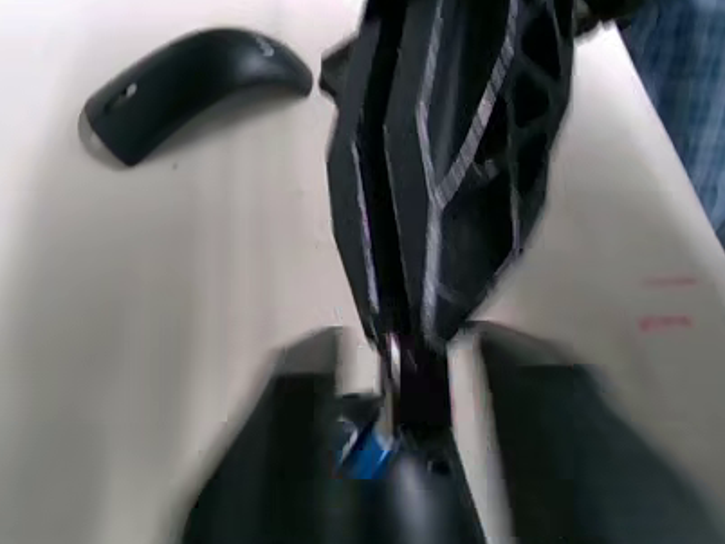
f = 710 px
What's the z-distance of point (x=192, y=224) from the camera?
302 mm
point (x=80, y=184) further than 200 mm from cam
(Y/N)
Y
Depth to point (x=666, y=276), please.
281 mm
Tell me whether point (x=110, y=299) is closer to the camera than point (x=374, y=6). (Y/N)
N
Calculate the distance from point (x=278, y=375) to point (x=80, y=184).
268 mm
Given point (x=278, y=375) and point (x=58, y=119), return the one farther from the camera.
Point (x=58, y=119)
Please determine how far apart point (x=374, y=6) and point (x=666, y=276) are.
195 mm
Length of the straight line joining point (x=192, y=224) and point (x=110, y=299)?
48 mm
